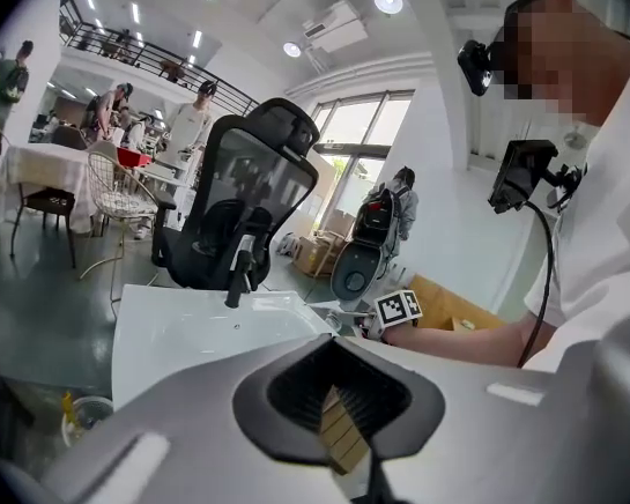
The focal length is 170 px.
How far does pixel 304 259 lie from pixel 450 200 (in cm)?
237.4

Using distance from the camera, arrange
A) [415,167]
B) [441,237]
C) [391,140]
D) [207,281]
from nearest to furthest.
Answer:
[207,281], [441,237], [415,167], [391,140]

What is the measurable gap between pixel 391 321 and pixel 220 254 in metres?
0.667

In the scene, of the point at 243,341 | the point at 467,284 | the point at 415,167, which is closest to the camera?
the point at 243,341

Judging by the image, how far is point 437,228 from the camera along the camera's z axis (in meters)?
2.106

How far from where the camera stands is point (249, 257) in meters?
0.495

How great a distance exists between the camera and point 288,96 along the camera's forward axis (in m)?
5.095

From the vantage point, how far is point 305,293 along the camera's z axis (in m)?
2.119

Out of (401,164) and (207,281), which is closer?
(207,281)

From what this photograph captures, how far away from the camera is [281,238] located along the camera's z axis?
324.2 cm

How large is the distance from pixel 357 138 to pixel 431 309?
3.943 m

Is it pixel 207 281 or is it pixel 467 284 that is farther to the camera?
pixel 467 284

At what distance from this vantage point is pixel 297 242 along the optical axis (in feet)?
10.375

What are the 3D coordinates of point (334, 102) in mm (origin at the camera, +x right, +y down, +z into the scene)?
(519, -4699, 4438)

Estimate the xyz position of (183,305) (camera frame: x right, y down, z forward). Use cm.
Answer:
(-36.9, 14.8, 42.0)

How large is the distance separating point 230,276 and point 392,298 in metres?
0.626

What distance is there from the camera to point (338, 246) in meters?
2.787

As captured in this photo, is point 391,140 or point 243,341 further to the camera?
point 391,140

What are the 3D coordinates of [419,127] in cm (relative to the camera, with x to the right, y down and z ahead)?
(180.4, -223.6, 238.4)

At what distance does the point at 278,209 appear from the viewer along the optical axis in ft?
2.682

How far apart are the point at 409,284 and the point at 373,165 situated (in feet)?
8.347

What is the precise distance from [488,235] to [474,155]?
121.2 cm

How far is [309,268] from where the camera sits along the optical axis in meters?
2.648
